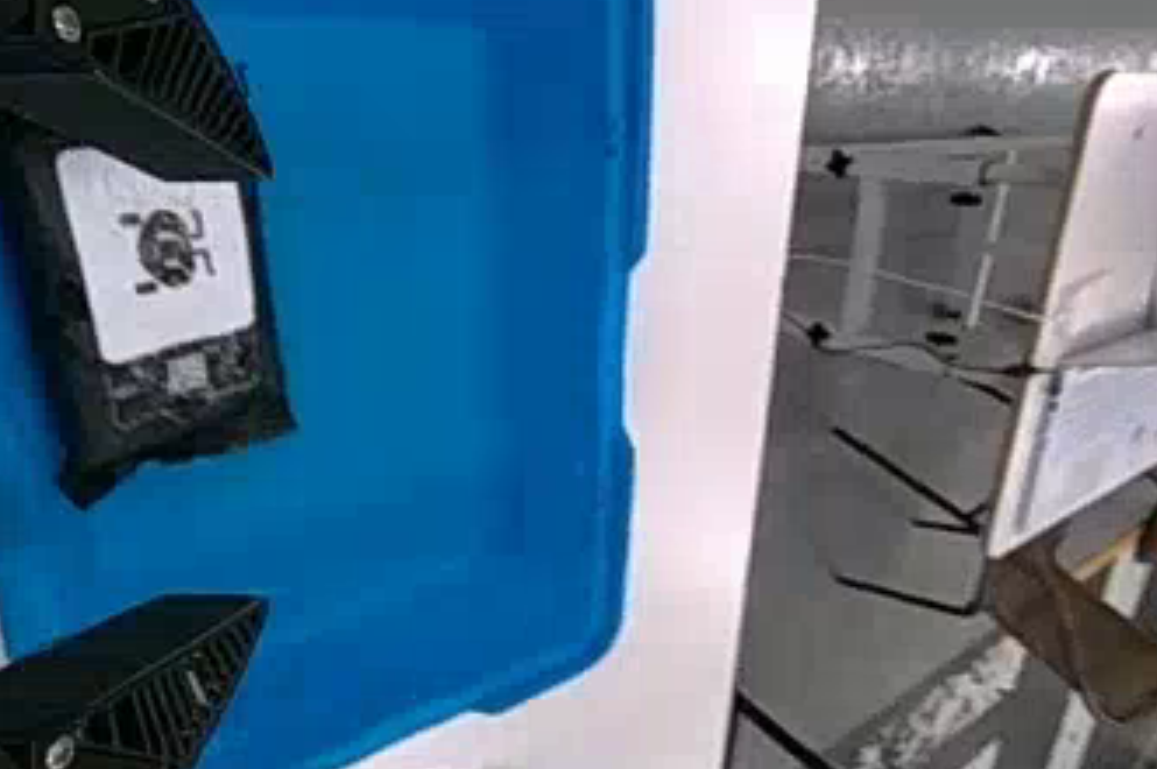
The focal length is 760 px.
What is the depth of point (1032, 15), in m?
1.901
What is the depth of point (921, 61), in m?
1.715
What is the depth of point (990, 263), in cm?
215.4
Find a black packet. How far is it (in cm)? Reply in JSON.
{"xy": [180, 400], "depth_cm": 25.8}
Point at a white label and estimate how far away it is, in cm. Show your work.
Pixel: (159, 228)
Opposite edges: (81, 260), (241, 222)
Size in pixels = √((241 − 81)² + (260 − 222)²) = 164 px
Actual size ≈ 5.1 cm
Depth = focal length × actual size / size in pixels = 760 × 5.1 / 164 = 23.6 cm
